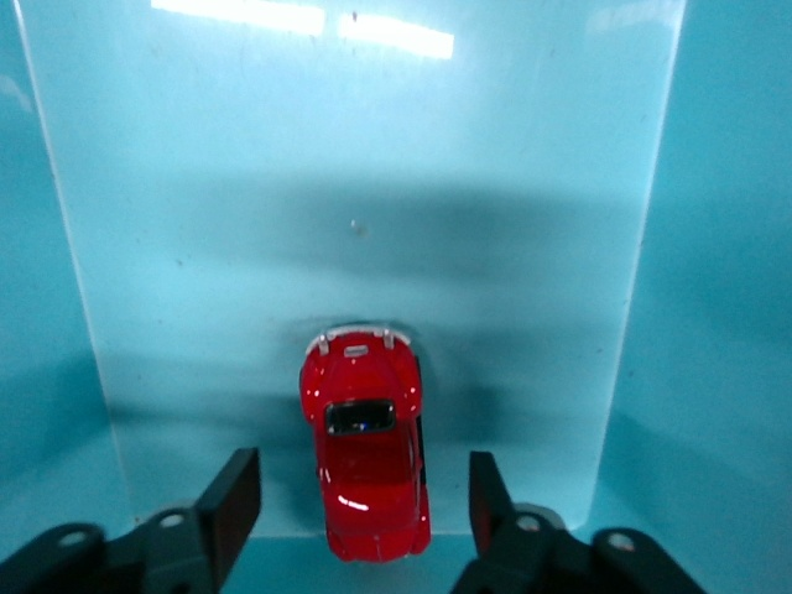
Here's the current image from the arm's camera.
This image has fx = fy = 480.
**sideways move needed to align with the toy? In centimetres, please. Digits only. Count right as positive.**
-0.1

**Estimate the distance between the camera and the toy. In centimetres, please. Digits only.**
17.7

